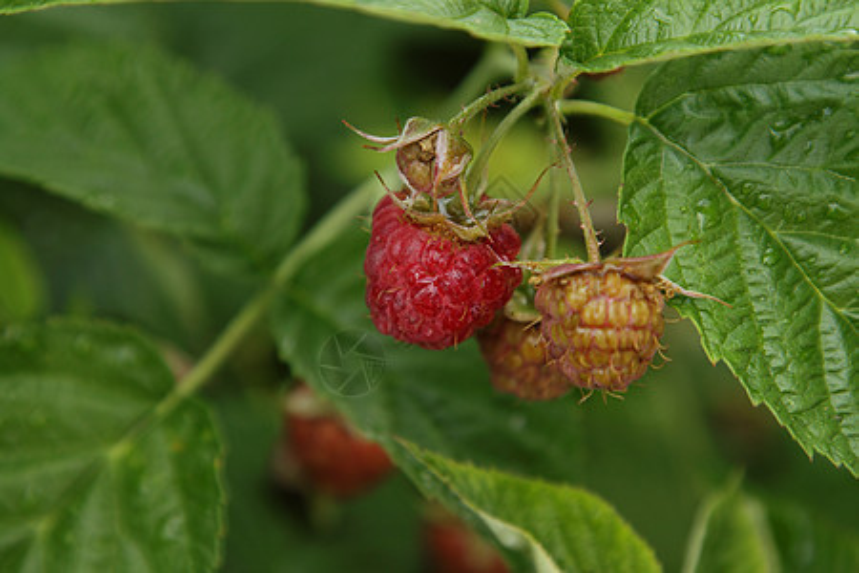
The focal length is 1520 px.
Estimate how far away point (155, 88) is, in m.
0.255
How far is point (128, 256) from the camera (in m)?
0.311
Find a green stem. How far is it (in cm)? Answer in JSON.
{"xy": [575, 184], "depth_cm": 18.0}
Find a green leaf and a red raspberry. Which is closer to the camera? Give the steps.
Green leaf: at (411, 379), depth: about 23.3 cm
Red raspberry: at (436, 277), depth: about 18.3 cm
Comparison: 18.3 < 23.3
Answer: red raspberry
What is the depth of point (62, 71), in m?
0.255
